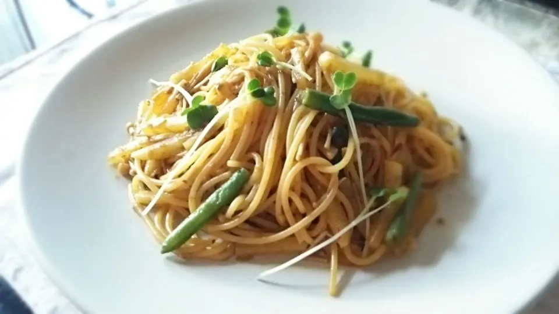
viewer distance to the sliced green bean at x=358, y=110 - 427 mm
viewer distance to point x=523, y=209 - 403 mm
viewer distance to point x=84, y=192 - 440 mm
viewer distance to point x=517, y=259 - 384 mm
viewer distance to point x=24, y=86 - 553 mm
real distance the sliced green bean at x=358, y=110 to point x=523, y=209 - 79 mm
